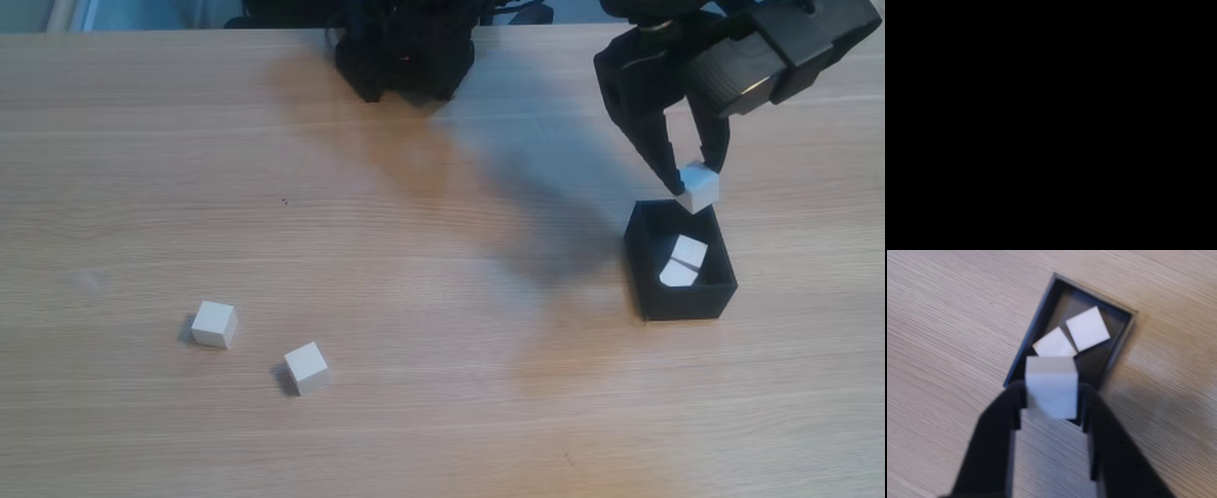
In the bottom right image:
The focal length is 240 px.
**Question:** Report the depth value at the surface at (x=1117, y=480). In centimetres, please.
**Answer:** Roughly 6.4cm.

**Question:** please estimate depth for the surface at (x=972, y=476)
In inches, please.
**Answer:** Its depth is about 2.6in.

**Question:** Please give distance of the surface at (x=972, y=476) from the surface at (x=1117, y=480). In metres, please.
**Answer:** I get 0.046m.

